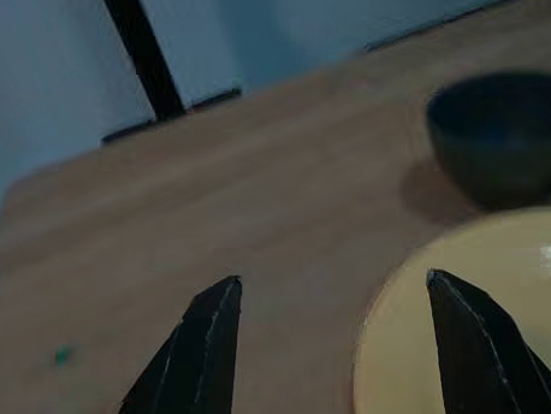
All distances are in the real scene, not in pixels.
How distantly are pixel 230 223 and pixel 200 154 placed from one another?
0.117m

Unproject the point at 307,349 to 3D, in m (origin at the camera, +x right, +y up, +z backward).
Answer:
(0.017, -0.077, -0.263)

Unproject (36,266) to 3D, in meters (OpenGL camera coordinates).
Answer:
(-0.186, -0.047, -0.389)

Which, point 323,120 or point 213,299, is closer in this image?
point 213,299

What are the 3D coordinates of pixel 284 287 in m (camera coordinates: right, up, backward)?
(0.006, -0.051, -0.310)

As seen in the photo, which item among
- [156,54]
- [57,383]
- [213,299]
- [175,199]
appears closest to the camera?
[213,299]

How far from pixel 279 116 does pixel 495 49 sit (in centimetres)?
22.7

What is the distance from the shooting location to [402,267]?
0.892ft

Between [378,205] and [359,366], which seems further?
[378,205]

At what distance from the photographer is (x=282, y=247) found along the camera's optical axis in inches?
13.40

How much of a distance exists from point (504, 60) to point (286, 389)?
0.388 metres

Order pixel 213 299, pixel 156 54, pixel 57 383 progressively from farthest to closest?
1. pixel 156 54
2. pixel 57 383
3. pixel 213 299

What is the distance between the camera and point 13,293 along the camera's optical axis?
0.370 metres

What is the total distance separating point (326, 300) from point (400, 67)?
31.2 centimetres

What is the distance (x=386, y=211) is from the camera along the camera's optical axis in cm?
34.3

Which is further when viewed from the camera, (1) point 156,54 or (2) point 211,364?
(1) point 156,54

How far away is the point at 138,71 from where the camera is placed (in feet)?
2.807

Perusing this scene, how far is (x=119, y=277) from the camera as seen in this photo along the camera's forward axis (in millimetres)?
357

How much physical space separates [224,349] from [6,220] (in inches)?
16.99

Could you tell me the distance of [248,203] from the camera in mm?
390

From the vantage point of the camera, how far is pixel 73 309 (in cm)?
33.9

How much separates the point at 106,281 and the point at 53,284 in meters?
0.043

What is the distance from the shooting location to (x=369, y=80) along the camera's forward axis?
1.659 ft
